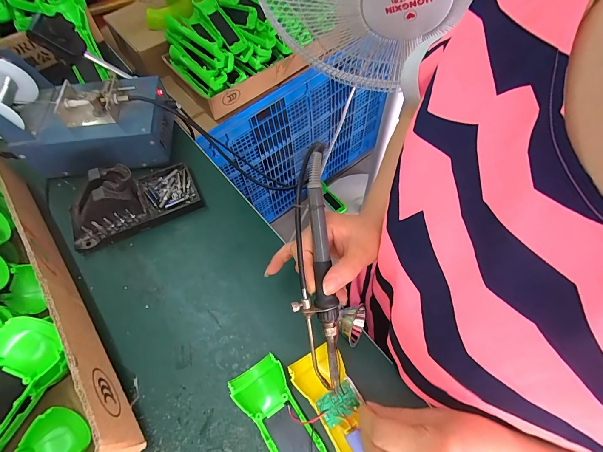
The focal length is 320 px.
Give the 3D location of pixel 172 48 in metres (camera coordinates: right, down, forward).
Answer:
(-0.295, -0.406, 0.725)

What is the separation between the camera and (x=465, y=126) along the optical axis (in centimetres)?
22.1

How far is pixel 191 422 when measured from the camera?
1.012 feet

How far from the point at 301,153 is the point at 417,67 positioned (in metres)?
0.72

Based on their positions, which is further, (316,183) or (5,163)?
(5,163)

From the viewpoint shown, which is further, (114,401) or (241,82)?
(241,82)

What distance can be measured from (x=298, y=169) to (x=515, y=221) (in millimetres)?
959

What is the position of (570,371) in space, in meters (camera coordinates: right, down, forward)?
(0.138, 0.075, 0.163)

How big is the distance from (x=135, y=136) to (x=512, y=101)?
398 millimetres

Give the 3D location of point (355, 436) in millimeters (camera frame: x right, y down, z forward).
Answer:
(47, 182, 273)

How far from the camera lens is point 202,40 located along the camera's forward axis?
2.240 ft

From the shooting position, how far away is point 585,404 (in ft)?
0.53

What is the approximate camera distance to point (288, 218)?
50.22 inches

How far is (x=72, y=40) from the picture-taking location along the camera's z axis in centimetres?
39.2

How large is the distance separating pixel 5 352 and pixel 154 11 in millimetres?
811

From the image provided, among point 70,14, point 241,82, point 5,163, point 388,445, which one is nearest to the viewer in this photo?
point 388,445

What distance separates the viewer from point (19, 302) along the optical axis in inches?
13.51

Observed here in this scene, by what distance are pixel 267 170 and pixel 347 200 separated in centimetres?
38.5

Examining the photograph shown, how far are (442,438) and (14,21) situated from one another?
753 mm

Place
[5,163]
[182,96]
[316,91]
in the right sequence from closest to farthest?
[5,163] → [182,96] → [316,91]

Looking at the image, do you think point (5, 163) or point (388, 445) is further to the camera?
point (5, 163)

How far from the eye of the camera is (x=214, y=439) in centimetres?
30.2

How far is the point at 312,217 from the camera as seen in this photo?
27.2 cm
